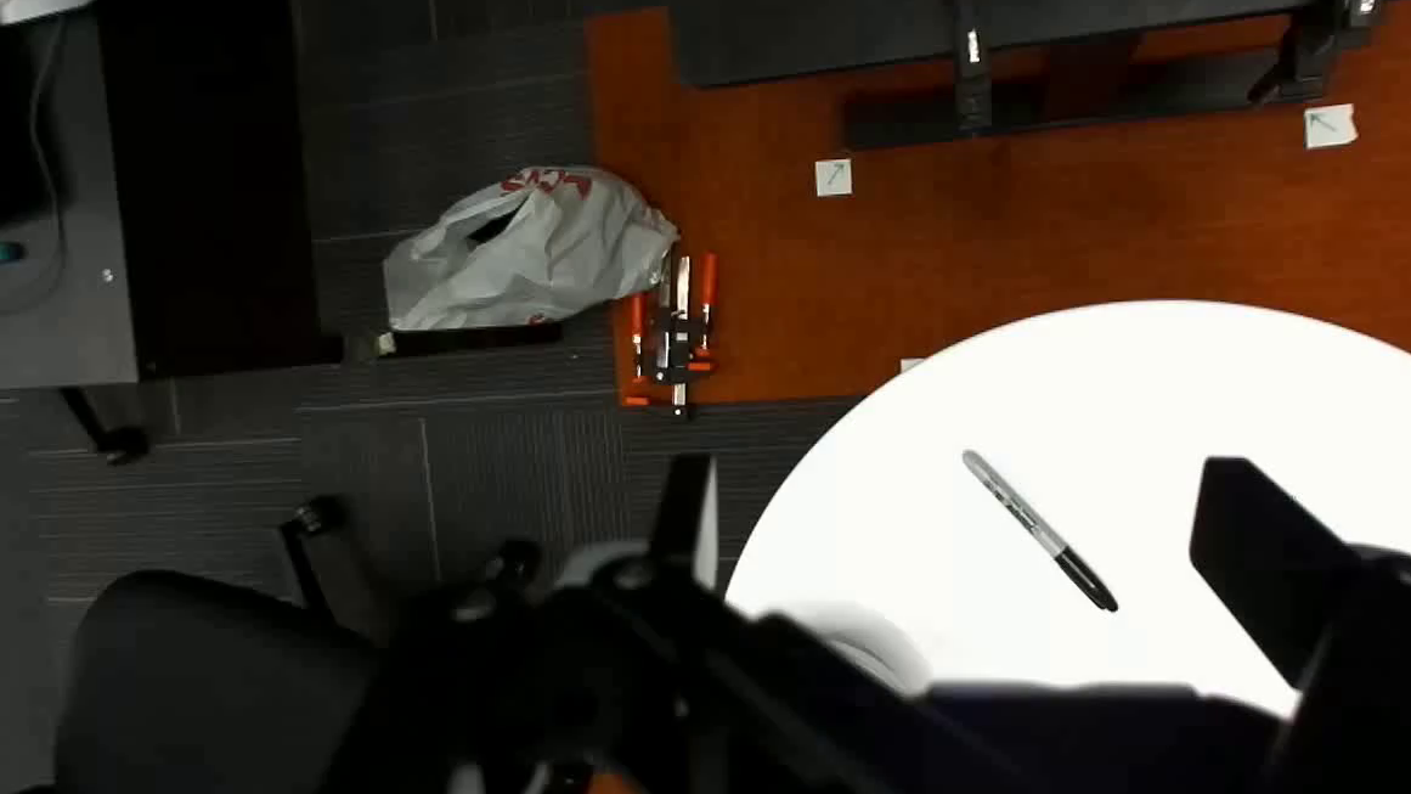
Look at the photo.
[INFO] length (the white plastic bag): 0.45 meters
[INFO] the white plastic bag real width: 0.22 meters
